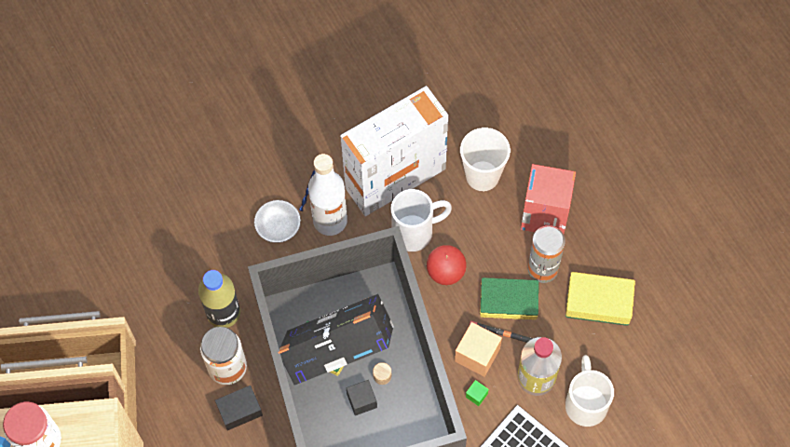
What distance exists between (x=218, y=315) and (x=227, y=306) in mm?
29

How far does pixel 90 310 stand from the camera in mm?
2661

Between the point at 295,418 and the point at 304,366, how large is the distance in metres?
0.092

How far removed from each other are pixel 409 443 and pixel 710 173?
72.7cm

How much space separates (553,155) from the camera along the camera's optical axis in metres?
2.772

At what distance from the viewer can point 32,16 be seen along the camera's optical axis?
289.7 centimetres

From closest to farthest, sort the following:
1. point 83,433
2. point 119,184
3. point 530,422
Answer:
1. point 83,433
2. point 530,422
3. point 119,184

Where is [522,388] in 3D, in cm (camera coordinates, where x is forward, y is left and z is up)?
(259.7, -21.3, -27.7)

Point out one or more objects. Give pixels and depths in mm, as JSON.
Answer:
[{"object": "bottle", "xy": [538, 366], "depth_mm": 2483}]

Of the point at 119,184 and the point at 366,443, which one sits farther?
the point at 119,184

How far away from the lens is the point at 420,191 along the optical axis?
8.625ft

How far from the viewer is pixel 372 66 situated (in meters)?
2.847

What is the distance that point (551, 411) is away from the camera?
2582 mm

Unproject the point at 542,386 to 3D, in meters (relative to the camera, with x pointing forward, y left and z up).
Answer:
(2.550, -0.243, -0.269)

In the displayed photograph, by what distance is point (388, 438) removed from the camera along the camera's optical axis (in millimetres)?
2563

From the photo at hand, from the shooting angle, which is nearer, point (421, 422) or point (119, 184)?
point (421, 422)

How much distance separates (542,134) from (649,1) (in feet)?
1.142

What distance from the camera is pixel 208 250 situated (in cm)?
270.4
